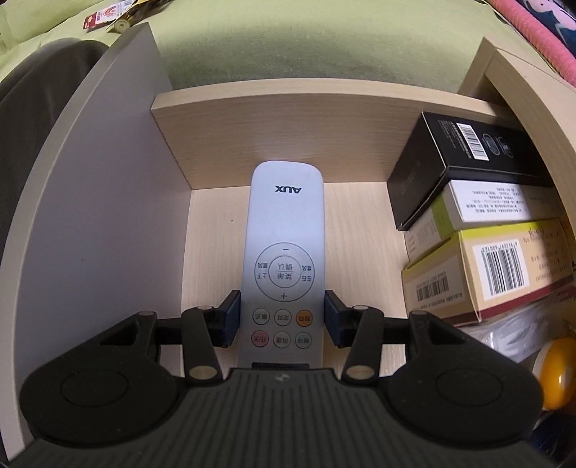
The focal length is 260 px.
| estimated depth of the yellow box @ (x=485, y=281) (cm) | 9 |
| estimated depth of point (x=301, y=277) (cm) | 13 |
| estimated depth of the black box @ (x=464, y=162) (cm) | 10 |
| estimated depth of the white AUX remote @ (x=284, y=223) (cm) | 14 |
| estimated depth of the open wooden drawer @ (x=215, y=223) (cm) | 18 |
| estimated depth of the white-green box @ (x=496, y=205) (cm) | 10 |
